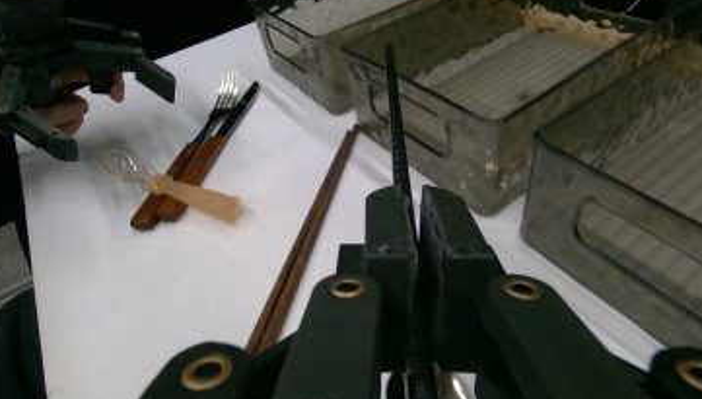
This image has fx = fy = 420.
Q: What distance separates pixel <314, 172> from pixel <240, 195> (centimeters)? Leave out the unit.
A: 6.0
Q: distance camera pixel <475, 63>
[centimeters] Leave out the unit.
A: 41.3
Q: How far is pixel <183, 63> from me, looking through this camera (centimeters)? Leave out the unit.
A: 54.0
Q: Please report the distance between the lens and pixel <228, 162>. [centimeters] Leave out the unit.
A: 36.9
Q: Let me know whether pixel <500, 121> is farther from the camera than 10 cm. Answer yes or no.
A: yes
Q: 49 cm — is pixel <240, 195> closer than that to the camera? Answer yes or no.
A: yes
